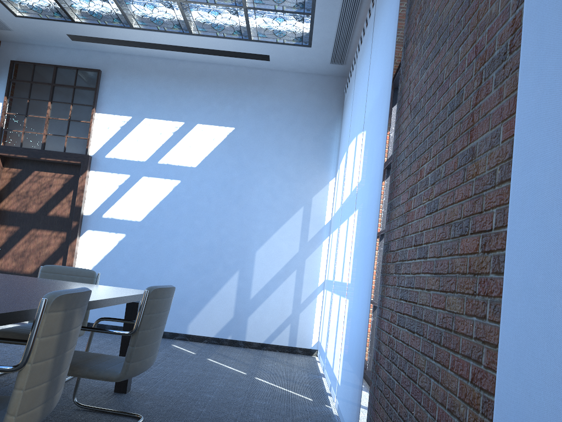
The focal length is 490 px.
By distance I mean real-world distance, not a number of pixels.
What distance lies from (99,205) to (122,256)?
31.9 inches

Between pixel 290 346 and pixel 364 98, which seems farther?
pixel 290 346

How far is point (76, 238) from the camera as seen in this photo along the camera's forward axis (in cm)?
683

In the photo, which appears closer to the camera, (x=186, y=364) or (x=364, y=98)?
(x=364, y=98)

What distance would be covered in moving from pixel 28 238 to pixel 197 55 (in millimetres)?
3573

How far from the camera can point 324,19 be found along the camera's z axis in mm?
5548

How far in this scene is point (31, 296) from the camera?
2.58 metres

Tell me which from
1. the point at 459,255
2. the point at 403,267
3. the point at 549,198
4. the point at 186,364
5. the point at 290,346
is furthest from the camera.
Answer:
the point at 290,346

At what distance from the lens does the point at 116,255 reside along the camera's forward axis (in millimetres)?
6887

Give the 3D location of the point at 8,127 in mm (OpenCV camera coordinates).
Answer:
(-3936, -1482, 7025)

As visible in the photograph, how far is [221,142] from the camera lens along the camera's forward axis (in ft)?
23.0

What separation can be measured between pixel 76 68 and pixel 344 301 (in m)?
5.41

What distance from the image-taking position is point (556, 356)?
902 mm

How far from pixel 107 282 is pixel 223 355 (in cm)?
211

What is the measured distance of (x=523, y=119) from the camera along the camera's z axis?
45.3 inches

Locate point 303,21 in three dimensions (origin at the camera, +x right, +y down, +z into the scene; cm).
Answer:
(26, -244, 567)

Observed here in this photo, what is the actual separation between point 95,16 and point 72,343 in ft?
17.5

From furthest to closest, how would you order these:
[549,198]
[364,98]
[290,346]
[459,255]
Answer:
[290,346] > [364,98] > [459,255] > [549,198]

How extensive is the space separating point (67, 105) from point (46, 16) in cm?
121

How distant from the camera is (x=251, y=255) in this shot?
6854 millimetres

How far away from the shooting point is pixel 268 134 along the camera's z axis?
7.00 meters

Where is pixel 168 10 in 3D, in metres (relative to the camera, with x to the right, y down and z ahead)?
(-1.34, -2.61, 5.77)

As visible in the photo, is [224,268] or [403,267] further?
[224,268]
